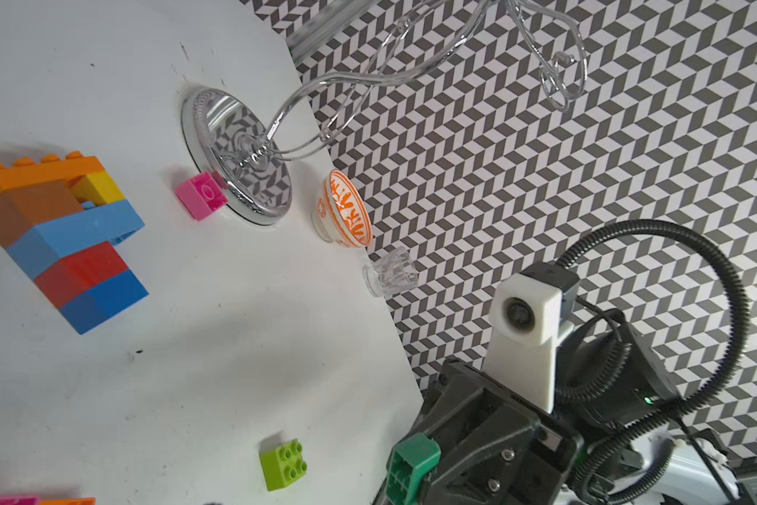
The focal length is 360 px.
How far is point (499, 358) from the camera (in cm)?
23.6
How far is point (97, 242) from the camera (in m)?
0.227
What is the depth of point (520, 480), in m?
0.216
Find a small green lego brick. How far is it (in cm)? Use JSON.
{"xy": [282, 462], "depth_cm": 32.0}
